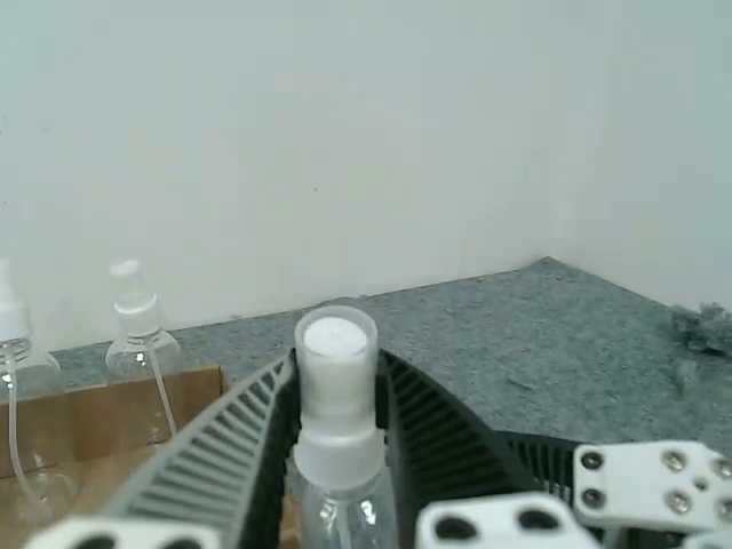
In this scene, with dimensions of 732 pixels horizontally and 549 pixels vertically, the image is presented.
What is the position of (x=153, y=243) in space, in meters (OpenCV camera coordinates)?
(-0.191, -0.030, 0.470)

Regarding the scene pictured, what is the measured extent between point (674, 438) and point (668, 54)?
0.460 meters

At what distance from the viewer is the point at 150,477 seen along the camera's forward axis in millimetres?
84

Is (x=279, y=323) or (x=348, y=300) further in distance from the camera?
(x=348, y=300)

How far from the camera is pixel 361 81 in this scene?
20.50 inches

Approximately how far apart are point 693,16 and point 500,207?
30.2 cm

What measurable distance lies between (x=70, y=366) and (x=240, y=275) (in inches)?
6.72

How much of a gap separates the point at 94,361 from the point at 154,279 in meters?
0.088

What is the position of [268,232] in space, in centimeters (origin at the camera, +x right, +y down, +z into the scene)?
(-9.9, -4.5, 52.9)

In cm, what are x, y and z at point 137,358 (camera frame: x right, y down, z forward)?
(-12.8, 4.6, 29.3)

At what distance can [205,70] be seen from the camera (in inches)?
17.37

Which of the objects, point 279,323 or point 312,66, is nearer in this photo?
point 312,66

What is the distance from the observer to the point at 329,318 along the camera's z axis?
118 mm

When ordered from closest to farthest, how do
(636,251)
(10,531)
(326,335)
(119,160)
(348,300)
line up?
(326,335) → (10,531) → (119,160) → (348,300) → (636,251)

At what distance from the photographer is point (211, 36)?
1.422ft

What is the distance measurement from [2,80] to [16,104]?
0.018 metres

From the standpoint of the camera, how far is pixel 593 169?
0.717 meters

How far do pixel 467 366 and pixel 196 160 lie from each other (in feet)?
1.036

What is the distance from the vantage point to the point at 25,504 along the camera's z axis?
11.51 inches

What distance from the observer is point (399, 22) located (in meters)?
0.518

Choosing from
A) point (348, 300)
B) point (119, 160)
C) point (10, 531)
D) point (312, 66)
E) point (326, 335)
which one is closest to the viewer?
point (326, 335)

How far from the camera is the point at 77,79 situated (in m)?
0.395

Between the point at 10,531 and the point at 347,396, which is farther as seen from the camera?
the point at 10,531
